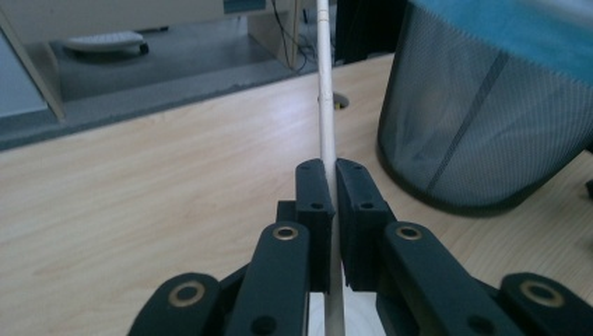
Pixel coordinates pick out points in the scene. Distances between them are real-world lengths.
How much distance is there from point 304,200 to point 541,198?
400 millimetres

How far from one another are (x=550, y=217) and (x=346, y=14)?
1.302 m

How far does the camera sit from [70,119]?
1.298 meters

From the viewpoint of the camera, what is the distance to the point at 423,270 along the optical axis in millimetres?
58

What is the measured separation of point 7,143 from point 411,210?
1.504 meters

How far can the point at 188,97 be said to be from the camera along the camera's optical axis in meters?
1.482

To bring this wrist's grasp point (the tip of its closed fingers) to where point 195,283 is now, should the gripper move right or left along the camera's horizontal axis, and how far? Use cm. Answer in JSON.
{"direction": "left", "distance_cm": 2.9}

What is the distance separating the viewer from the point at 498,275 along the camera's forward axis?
281mm

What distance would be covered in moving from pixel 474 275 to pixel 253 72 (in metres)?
1.623

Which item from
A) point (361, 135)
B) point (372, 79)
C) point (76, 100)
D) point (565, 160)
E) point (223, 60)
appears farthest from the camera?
point (223, 60)

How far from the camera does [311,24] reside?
223.3 centimetres

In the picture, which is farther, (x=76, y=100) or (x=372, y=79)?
(x=76, y=100)

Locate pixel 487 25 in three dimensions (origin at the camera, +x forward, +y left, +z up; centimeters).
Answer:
(17.7, -11.2, 8.4)

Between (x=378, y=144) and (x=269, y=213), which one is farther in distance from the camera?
(x=378, y=144)

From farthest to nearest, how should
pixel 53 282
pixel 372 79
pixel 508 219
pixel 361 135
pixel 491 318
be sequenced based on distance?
pixel 372 79 → pixel 361 135 → pixel 508 219 → pixel 53 282 → pixel 491 318

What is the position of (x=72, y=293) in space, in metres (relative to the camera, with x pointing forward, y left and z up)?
(0.242, 0.181, -0.101)

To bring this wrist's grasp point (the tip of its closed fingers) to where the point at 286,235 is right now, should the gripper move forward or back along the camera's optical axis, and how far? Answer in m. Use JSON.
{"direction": "back", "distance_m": 0.041}

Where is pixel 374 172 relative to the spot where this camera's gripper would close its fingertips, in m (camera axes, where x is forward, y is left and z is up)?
(0.252, -0.083, 0.002)

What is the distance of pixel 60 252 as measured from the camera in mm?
265

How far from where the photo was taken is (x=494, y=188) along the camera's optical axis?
0.969 ft

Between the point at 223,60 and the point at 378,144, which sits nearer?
the point at 378,144

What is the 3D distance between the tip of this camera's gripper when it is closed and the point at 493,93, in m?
0.190

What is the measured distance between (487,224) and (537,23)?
0.221m

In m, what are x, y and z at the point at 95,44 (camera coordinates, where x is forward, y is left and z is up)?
(1.584, 1.059, 0.652)

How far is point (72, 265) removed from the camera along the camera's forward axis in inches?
10.13

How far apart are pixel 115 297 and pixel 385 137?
12.14 inches

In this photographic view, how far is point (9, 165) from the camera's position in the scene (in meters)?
0.330
